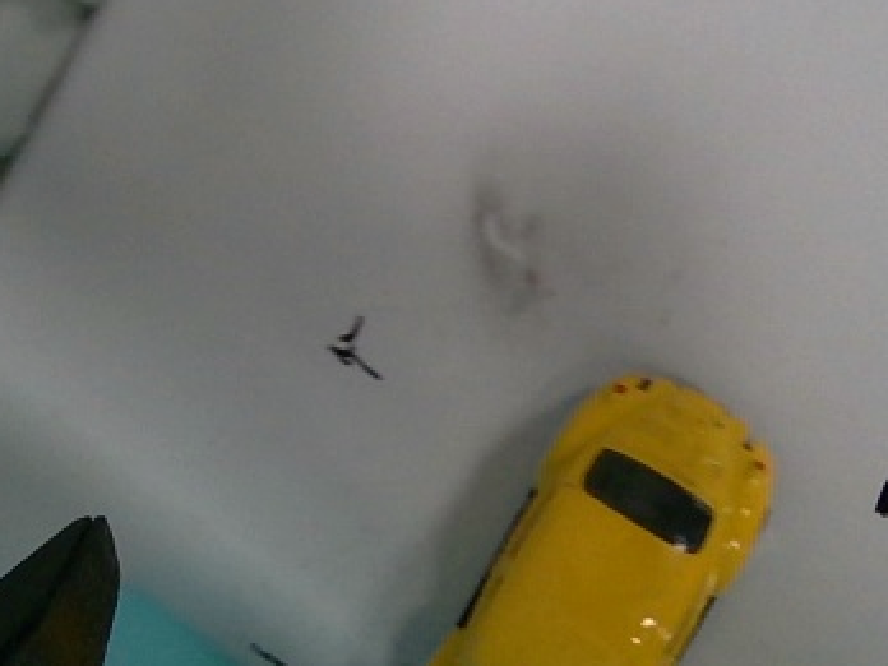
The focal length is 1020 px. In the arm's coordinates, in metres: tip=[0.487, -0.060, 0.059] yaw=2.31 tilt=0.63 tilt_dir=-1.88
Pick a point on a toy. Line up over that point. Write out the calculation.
Toy: at (595, 641)
Where the gripper would land: (640, 429)
Offset right in the image ≈ -0.005 m
Offset up in the image ≈ -0.040 m
Image right, in the arm's axes = (cos(yaw), sin(yaw)) = (cos(2.31), sin(2.31)) = (-0.674, 0.739)
Image up, in the arm's axes = (-sin(yaw), cos(yaw)) = (-0.739, -0.674)
Move = offset right × image right + offset up × image up = -0.005 × (-0.674, 0.739) + (-0.040) × (-0.739, -0.674) = (0.033, 0.023) m
Target = tip + move = (0.487, -0.060) + (0.033, 0.023) = (0.520, -0.037) m
Length of the move = √(0.033² + 0.023²) = 0.040 m
Lined up to begin with (within 0.02 m)? 0.040 ≥ 0.02, so no
